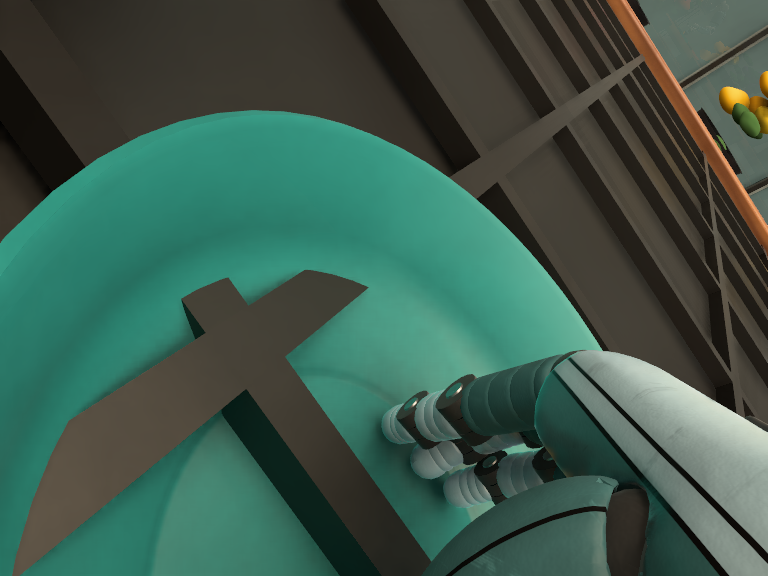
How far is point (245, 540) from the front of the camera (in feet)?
0.440

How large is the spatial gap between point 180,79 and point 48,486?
5.75 inches

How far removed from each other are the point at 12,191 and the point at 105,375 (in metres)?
0.057

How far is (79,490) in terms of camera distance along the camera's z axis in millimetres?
102

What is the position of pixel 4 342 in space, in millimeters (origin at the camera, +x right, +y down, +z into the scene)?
(-49, 7, 76)

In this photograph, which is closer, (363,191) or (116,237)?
(116,237)

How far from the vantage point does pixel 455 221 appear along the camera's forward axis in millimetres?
191

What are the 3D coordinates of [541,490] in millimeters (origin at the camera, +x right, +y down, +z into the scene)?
(22, 28, 80)

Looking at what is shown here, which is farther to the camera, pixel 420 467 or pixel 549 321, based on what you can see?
pixel 549 321

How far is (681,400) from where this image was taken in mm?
87

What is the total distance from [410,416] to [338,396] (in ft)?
0.082

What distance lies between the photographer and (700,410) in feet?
0.274

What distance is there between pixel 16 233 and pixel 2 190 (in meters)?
0.074

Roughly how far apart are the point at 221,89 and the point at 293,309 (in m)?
0.101

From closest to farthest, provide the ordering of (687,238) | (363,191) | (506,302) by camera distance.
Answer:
(363,191), (506,302), (687,238)

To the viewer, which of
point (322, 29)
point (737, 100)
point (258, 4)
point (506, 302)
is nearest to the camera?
point (506, 302)

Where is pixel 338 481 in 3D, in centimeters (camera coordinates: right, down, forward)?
(-1.1, 4.8, 14.5)

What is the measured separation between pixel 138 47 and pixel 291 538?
0.523 feet

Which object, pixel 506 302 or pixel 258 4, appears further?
pixel 258 4

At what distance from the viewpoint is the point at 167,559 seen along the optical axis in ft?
0.394

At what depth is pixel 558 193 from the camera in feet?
1.521

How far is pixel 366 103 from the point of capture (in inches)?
11.51

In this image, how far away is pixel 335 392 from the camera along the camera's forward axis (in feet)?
0.578
